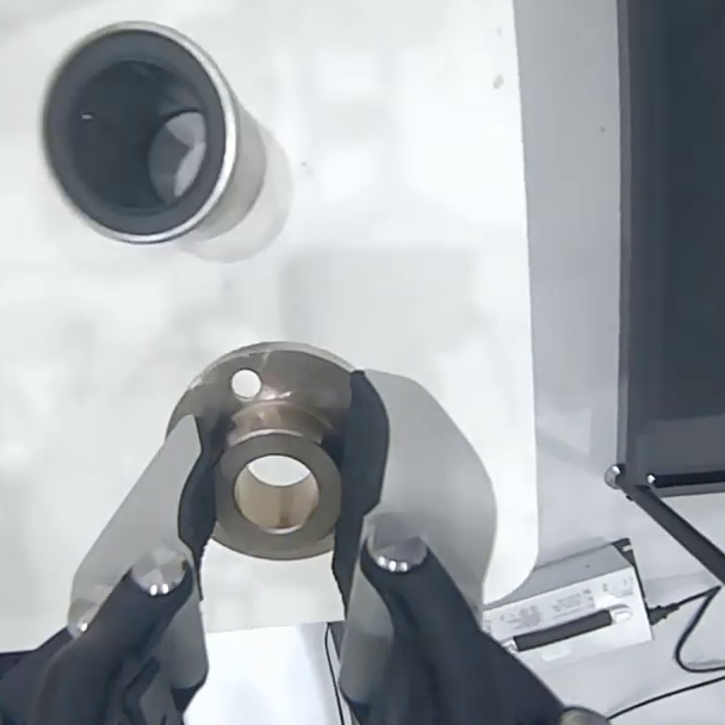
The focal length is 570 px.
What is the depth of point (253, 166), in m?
0.177
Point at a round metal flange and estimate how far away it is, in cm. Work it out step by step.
Pixel: (271, 397)
Endpoints: (247, 554), (265, 343)
Span in pixels = √((265 − 247)² + (554 − 343)²) = 212 px
Real span ≈ 4.9 cm
Depth = focal length × real span ÷ span in pixels = 570 × 4.9 ÷ 212 = 13.2 cm
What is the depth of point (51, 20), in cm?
19.3
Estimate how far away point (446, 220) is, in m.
0.205
